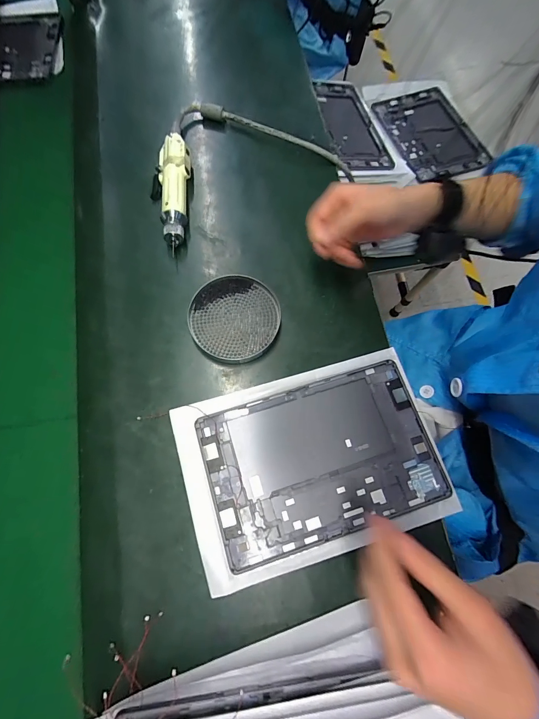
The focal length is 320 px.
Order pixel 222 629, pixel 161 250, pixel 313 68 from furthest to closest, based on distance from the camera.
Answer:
pixel 313 68 → pixel 161 250 → pixel 222 629

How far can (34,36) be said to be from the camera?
0.545m

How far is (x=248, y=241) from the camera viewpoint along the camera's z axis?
0.459 metres

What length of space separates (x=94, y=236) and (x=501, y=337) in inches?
20.63

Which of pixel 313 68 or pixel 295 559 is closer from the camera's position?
pixel 295 559

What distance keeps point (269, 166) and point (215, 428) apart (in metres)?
0.394

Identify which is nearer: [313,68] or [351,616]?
[351,616]

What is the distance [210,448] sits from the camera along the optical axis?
364 millimetres

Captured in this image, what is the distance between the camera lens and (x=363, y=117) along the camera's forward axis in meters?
0.690

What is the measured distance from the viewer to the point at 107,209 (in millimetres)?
454

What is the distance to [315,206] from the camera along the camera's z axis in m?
0.372

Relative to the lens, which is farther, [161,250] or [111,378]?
[161,250]

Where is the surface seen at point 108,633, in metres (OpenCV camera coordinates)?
(-0.155, 0.265, 0.304)

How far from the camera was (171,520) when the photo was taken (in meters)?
0.342

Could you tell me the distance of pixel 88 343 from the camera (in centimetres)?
39.6

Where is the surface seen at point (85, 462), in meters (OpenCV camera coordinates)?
(-0.209, 0.118, 0.358)

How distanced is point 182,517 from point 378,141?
76.7 centimetres

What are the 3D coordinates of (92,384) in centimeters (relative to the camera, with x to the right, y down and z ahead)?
(-21.2, 3.1, 37.8)

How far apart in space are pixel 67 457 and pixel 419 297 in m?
1.192

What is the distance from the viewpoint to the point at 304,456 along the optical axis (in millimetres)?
369

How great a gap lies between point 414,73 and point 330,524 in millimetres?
2484

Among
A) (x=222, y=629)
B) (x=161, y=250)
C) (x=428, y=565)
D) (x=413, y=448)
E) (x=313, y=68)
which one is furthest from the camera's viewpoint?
(x=313, y=68)

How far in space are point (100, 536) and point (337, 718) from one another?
0.265 meters
